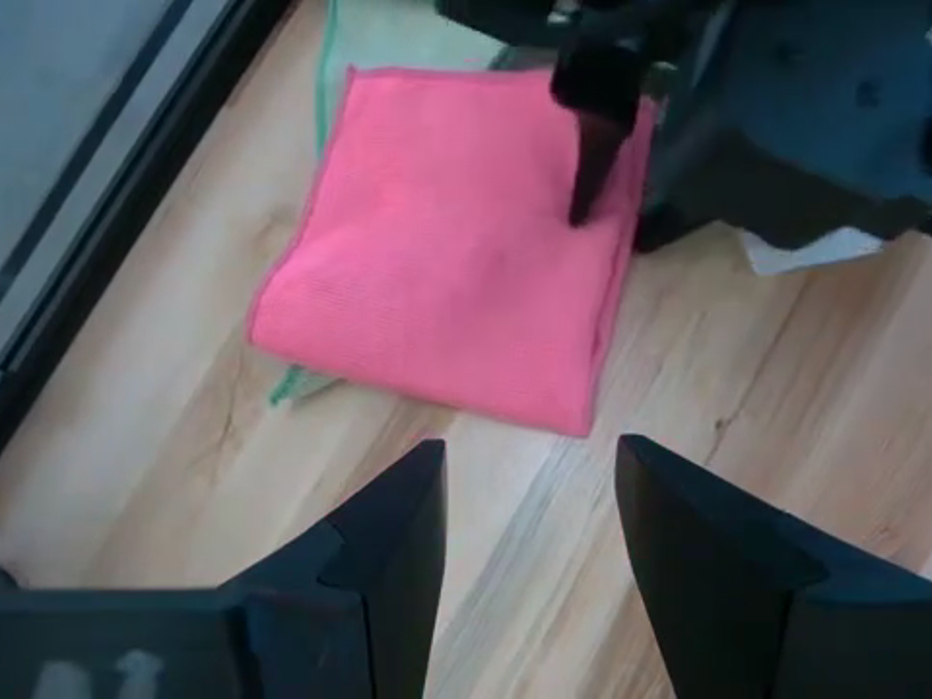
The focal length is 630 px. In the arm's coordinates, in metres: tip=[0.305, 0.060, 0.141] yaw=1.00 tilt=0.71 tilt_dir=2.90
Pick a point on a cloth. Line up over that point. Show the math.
Cloth: at (439, 292)
Spot straight below the gripper: (601, 520)
Offset right in the picture ≈ -0.059 m
Offset up in the picture ≈ 0.094 m
Picture right, in the arm's axes = (cos(yaw), sin(yaw)) = (cos(1.00), sin(1.00)) = (0.540, 0.841)
Picture up, in the arm's axes = (-sin(yaw), cos(yaw)) = (-0.841, 0.540)
Move = offset right * picture right + offset up * picture up = -0.059 * (0.540, 0.841) + 0.094 * (-0.841, 0.540) = (-0.111, 0.001) m
New position = tip + move = (0.305, 0.060) + (-0.111, 0.001) = (0.194, 0.061) m
Length of the move = sqrt((-0.111)^2 + 0.001^2) = 0.111 m
Lined up to begin with (within 0.02 m)? 0.111 >= 0.02, so no
